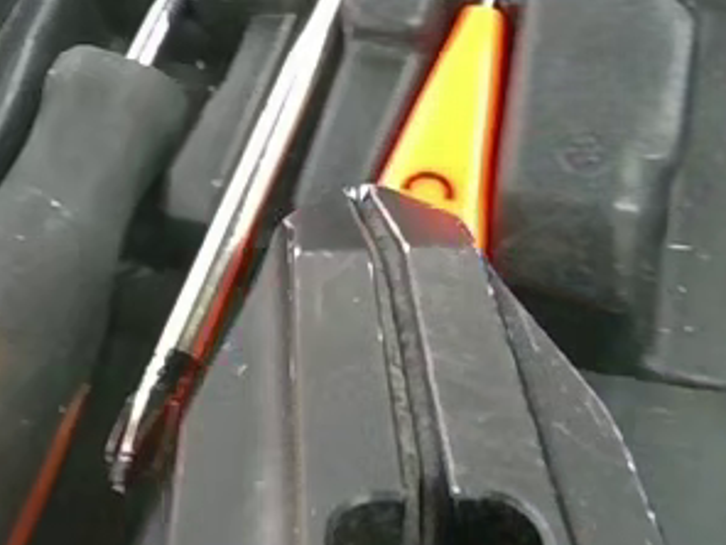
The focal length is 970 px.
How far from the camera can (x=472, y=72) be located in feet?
0.395

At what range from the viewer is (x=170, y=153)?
0.123 meters

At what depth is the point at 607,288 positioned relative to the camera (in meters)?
0.107

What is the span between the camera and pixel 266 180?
4.69 inches

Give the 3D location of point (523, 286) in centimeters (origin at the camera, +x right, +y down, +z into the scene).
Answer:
(1.7, 0.1, 10.9)

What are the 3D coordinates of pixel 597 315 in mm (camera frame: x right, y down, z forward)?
(25, 4, 109)

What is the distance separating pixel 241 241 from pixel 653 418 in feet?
0.163

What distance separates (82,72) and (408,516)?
81 millimetres

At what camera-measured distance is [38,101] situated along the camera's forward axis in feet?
0.413

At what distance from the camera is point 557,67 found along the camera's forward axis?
117 millimetres

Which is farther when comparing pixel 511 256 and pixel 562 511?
pixel 511 256

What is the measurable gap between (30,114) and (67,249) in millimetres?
25

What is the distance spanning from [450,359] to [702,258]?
0.157 ft

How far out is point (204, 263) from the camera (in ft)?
0.374

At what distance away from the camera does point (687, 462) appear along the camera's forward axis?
10.7 centimetres

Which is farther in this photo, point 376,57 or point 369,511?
point 376,57
